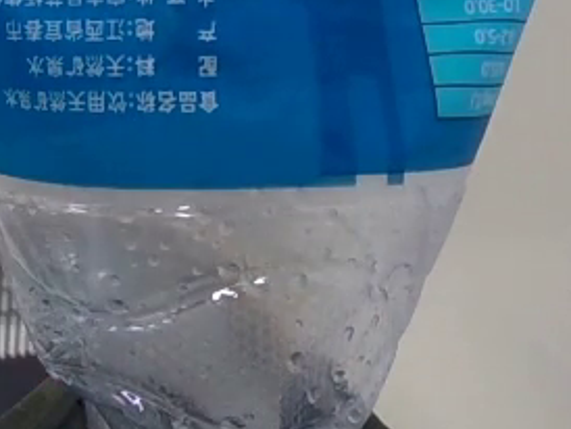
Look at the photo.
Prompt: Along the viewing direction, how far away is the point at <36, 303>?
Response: 9.6 cm.

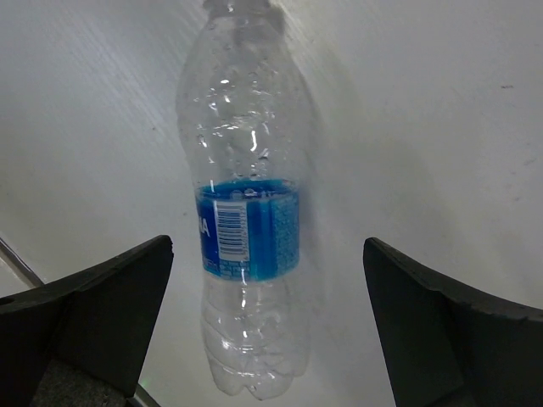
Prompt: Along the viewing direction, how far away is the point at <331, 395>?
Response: 25.7 cm.

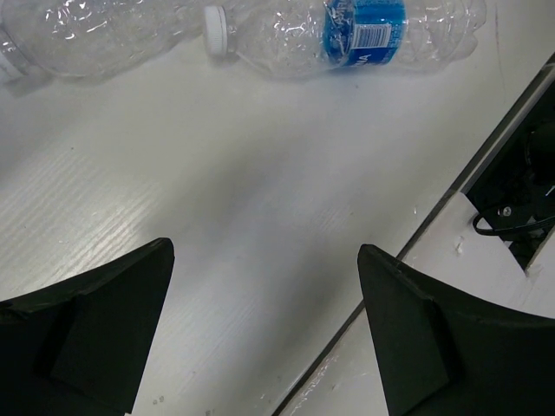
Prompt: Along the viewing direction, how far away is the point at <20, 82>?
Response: 23.7 cm.

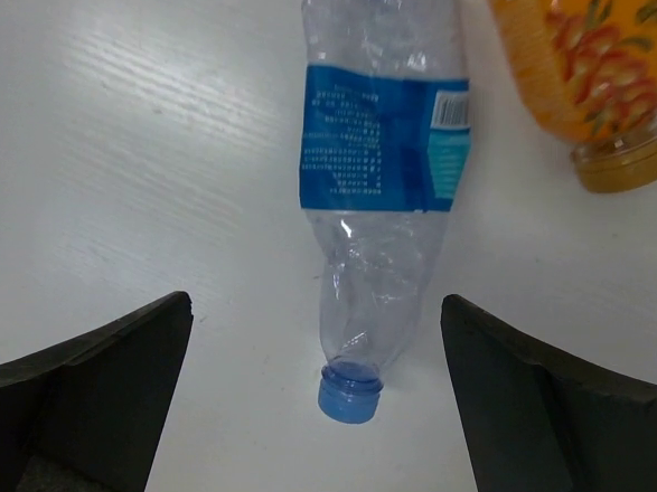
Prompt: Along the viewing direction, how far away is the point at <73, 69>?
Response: 24.1 cm.

